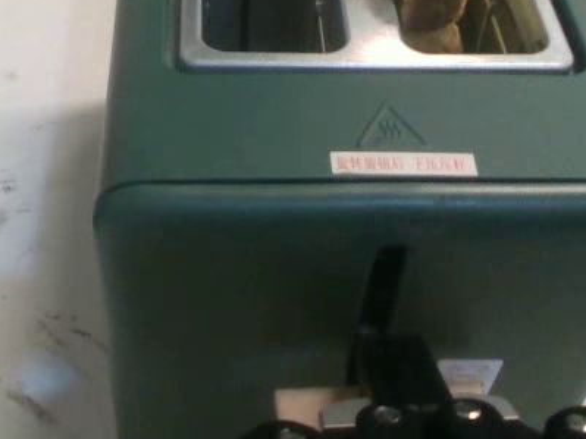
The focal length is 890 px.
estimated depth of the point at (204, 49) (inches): 8
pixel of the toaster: (247, 269)
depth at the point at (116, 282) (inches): 8
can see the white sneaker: no
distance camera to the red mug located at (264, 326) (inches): not in this picture
